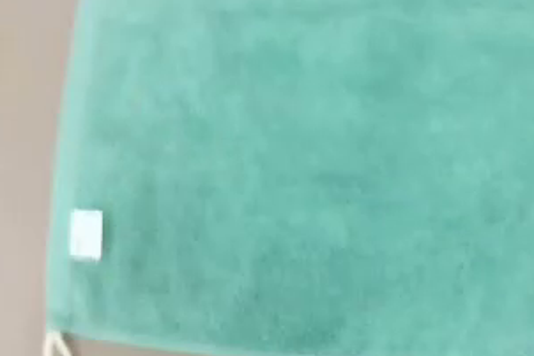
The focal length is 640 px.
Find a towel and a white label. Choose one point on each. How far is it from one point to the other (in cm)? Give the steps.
Towel: at (328, 126), depth ≈ 38.6 cm
White label: at (83, 220), depth ≈ 40.7 cm
Gap in the image plane ≈ 17.5 cm
Depth gap = 40.7 - 38.6 = 2.1 cm
Total distance = √(gap in the image plane² + depth gap²) = √(17.5² + 2.1²) = 17.6 cm
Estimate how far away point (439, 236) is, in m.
0.375
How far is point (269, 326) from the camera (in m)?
0.386
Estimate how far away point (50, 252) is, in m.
0.411
